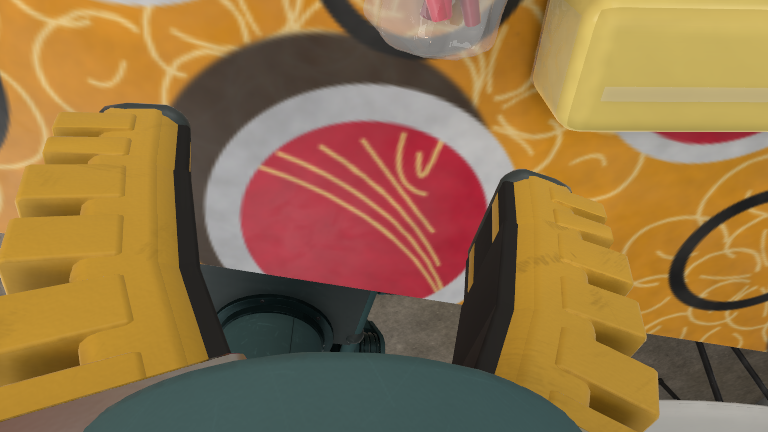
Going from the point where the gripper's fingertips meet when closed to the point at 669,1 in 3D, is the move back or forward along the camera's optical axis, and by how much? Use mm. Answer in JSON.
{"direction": "forward", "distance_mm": 90}

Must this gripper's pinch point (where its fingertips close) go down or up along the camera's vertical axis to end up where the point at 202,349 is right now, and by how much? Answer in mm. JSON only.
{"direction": "down", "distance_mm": 18}

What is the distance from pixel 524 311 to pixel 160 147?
0.074m

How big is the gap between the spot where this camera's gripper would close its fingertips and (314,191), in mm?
216

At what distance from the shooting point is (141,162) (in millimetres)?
88

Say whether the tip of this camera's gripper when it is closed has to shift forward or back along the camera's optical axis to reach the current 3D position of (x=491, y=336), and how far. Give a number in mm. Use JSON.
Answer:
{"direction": "back", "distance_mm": 40}

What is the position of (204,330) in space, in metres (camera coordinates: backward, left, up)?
(-0.067, 0.025, -0.016)

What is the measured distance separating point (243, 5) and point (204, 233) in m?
0.163

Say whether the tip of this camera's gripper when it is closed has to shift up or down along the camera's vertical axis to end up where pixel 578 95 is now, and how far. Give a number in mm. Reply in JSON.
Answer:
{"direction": "up", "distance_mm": 56}

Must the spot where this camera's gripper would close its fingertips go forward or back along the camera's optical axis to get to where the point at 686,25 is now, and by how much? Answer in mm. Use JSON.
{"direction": "forward", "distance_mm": 91}

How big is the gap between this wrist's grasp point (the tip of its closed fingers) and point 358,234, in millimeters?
239

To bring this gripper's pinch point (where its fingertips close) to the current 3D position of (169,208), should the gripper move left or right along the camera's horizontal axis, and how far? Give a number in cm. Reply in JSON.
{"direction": "left", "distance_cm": 2.7}

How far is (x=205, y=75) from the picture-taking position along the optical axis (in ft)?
0.905

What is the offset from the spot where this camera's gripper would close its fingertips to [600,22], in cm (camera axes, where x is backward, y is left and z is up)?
(-9.1, -10.2, 8.2)

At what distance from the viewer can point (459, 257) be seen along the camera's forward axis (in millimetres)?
375

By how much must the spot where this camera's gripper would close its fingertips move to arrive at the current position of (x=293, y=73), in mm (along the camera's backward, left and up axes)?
(-160, 42, 80)

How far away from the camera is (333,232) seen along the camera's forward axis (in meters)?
0.354

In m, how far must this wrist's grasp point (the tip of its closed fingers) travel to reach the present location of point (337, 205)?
0.222

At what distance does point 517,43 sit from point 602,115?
69mm

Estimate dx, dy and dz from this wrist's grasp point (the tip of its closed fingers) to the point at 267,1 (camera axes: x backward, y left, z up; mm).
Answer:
(-135, 51, 110)
